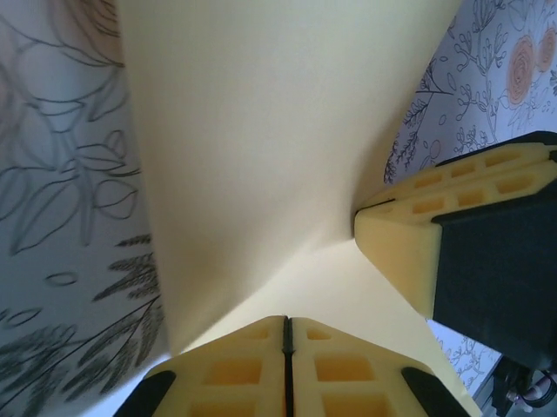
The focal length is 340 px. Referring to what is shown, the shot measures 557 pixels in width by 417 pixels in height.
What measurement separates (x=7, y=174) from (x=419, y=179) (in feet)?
0.40

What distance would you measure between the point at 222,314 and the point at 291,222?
0.115 ft

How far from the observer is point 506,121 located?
0.20m

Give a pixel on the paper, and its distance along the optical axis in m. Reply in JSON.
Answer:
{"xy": [262, 130], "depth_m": 0.093}

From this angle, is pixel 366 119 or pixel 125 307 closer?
pixel 125 307

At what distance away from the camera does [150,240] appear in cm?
8.4

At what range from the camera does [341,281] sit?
136 millimetres

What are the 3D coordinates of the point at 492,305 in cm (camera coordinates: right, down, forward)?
(6.0, 2.7, 9.5)

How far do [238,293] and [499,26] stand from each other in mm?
185

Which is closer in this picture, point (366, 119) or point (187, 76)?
point (187, 76)

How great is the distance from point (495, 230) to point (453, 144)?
0.10 m

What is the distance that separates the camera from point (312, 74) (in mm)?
100

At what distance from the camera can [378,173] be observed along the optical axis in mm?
134

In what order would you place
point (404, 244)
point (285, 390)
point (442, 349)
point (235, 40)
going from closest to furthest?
1. point (285, 390)
2. point (235, 40)
3. point (404, 244)
4. point (442, 349)

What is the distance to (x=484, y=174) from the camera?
10.7 cm

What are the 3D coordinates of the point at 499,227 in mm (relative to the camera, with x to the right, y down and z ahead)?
(56, 5, 86)

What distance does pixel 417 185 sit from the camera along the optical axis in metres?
0.13

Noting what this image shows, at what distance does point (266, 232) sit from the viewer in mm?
102
